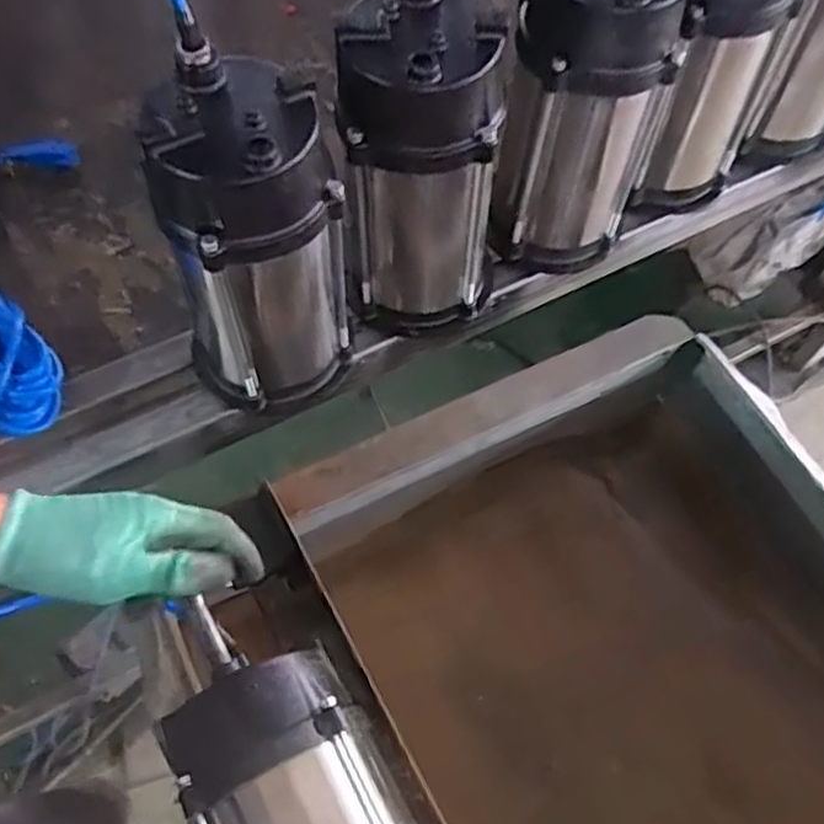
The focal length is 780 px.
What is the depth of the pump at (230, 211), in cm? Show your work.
Endpoints: (187, 13), (294, 400)
Actual size: about 31.0 cm
Apparent size = sqrt((294 - 187)^2 + (400 - 13)^2) = 402 px
Distance from the camera = focal length * actual size / apparent size = 780 * 31.0 / 402 = 60.1 cm
